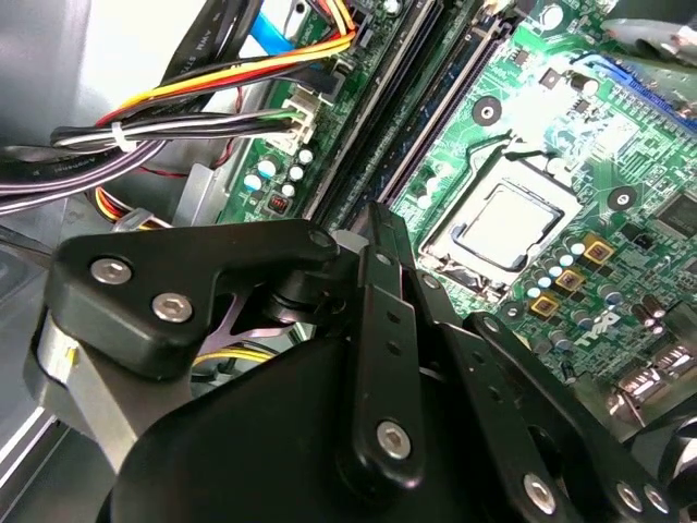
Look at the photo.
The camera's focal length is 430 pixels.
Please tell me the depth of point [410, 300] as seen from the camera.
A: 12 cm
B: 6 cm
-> A
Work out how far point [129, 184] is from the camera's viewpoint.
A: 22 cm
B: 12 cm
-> A
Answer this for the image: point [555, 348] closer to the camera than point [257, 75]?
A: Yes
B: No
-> B
